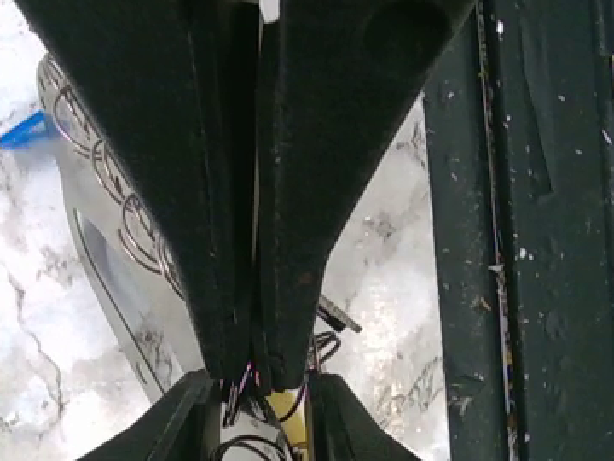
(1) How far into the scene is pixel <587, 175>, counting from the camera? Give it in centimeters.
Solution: 27.3 cm.
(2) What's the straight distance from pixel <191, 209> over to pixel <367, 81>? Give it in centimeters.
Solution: 2.9 cm.
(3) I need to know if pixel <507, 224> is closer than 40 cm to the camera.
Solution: Yes.
